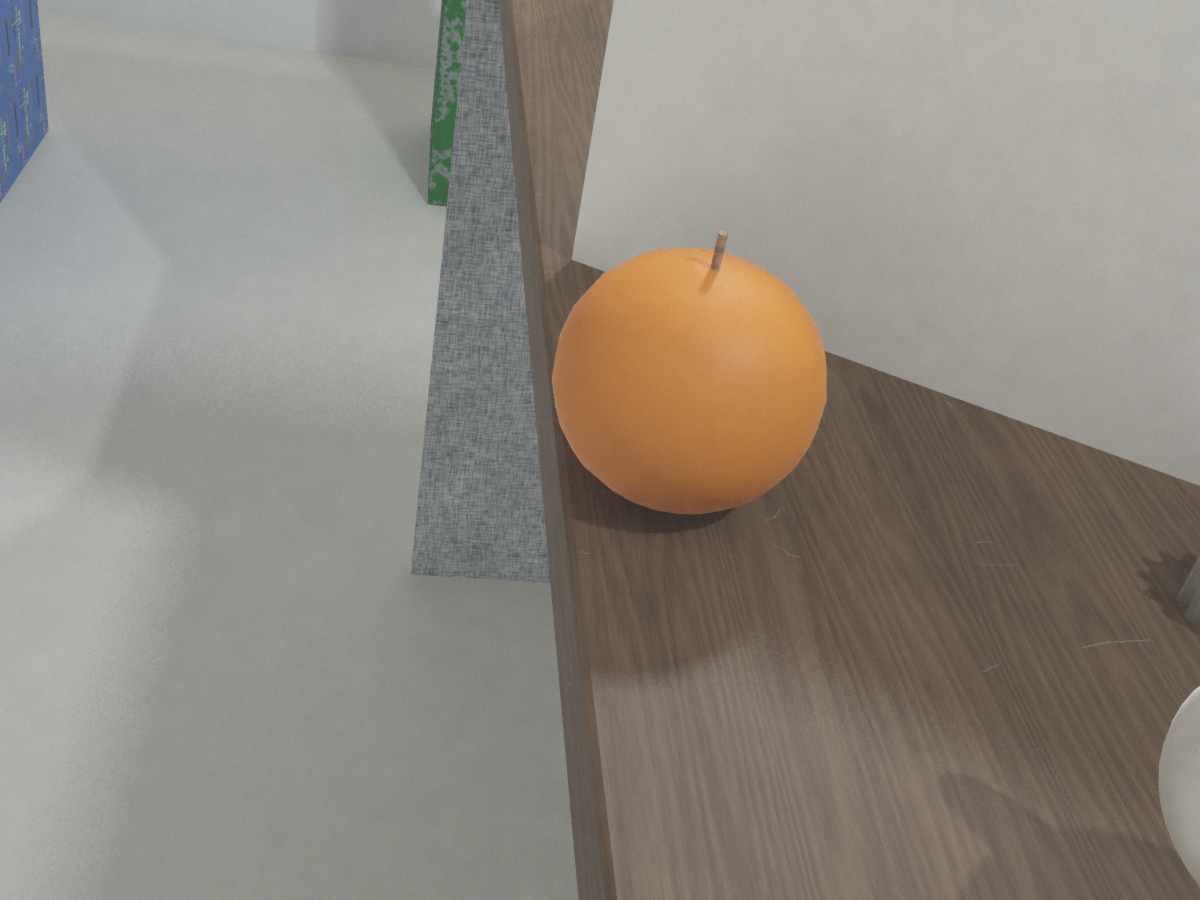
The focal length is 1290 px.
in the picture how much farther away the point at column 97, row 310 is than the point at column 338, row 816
23.6 in
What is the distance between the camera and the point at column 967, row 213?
16.1 in
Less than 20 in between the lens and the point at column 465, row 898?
no
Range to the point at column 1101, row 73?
14.7 in
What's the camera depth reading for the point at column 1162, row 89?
14.5 in
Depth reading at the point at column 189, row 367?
65.1 in
